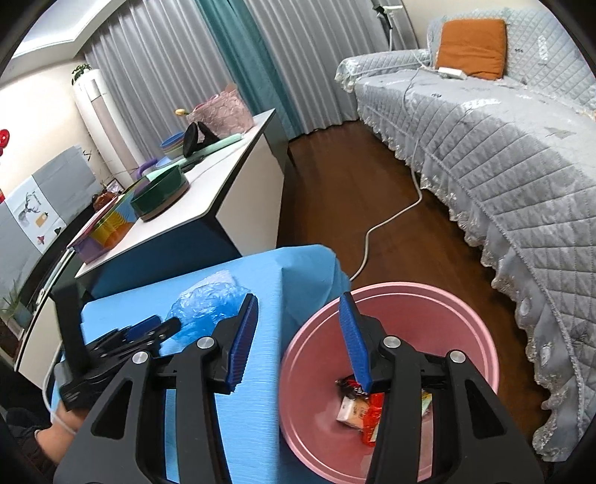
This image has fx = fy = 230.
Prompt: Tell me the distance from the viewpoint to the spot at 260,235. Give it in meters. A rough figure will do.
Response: 0.50 meters

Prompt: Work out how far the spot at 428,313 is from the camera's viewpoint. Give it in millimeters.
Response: 254 millimeters

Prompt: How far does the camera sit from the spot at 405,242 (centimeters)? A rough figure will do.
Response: 66 centimeters

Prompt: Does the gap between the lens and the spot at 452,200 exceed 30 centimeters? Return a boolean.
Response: true

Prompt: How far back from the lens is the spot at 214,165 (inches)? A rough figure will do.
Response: 21 inches

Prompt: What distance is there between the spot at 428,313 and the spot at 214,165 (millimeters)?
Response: 547 millimeters

